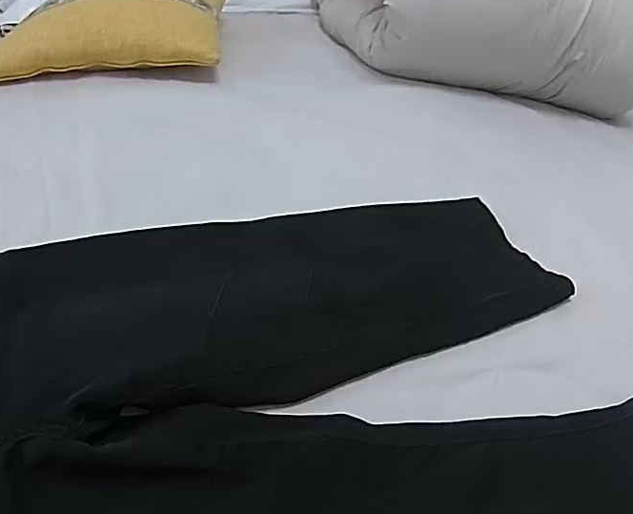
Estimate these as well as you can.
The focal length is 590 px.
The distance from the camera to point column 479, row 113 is 0.998 m.
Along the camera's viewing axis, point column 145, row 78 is 0.900 m out.
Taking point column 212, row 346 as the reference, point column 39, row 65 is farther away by 0.476 m.
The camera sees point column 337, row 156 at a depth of 0.741 m.
